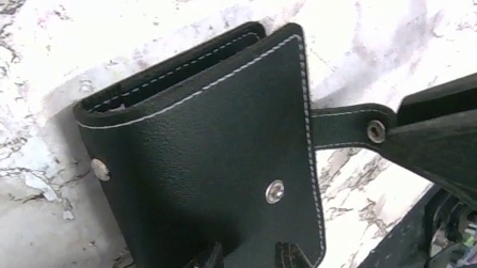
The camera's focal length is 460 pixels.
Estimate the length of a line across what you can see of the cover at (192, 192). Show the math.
True size ≈ 7.8 cm
Endpoints: (130, 252), (307, 82)
Size in the image = √((307 − 130)² + (252 − 82)²) = 245 px
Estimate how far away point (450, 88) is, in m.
0.172
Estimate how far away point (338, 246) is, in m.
0.259
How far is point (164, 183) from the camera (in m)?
0.126
